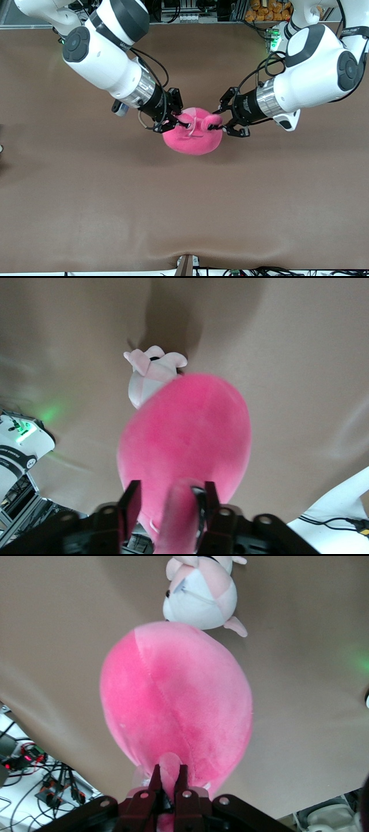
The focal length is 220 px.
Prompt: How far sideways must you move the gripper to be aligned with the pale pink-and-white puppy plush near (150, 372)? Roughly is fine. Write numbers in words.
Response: Five centimetres to the left

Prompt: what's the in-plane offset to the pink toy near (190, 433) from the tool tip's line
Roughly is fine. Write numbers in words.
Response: One centimetre to the right, five centimetres up

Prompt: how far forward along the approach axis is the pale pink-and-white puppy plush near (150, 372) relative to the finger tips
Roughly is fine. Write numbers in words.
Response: Twenty-five centimetres

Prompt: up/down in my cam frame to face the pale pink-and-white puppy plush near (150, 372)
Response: Up

